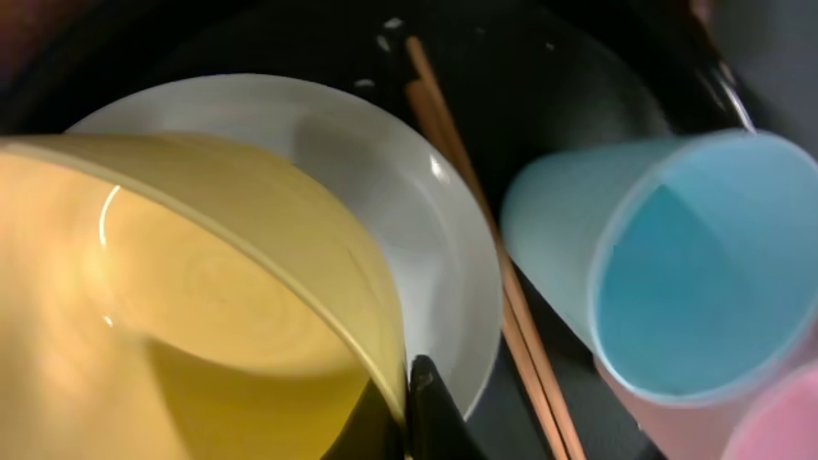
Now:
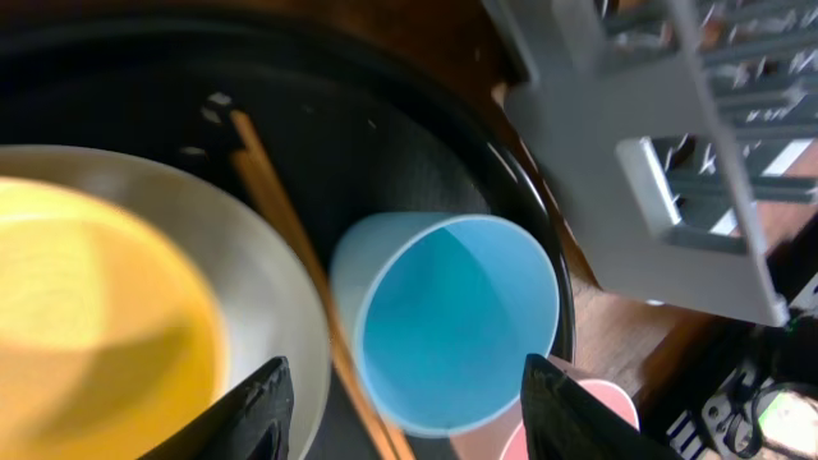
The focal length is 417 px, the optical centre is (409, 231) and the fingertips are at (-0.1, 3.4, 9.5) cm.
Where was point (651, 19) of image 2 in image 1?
out of view
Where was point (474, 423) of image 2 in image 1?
[707, 391]
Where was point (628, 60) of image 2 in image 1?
out of view
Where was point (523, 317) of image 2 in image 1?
[775, 274]
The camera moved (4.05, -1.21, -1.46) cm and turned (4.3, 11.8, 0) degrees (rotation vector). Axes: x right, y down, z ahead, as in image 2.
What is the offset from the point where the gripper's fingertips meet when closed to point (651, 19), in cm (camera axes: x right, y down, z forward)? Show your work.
Match in image 1: out of view, so can't triangulate
Depth: about 14.6 cm
Right of the camera = (x - centre x) * depth / focal length = (651 - 409) * 14.6 / 417 = 8.5 cm
Down from the camera = (y - centre y) * depth / focal length = (19 - 231) * 14.6 / 417 = -7.4 cm
From the fingertips = (right, down, depth) - fingertips = (8.5, -7.4, 14.6) - (-0.1, 3.4, 9.5) = (8.6, -10.8, 5.1) cm
Would the fingertips close on that exact spot? no
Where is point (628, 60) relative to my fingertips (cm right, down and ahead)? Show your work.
Match in image 1: out of view, so can't triangulate
Depth: about 15.7 cm
Right of the camera = (x - centre x) * depth / focal length = (628 - 409) * 15.7 / 417 = 8.2 cm
Down from the camera = (y - centre y) * depth / focal length = (60 - 231) * 15.7 / 417 = -6.4 cm
From the fingertips = (right, down, depth) - fingertips = (8.2, -6.4, 15.7) - (-0.1, 3.4, 9.5) = (8.3, -9.8, 6.2) cm
Would the fingertips close on that exact spot? no
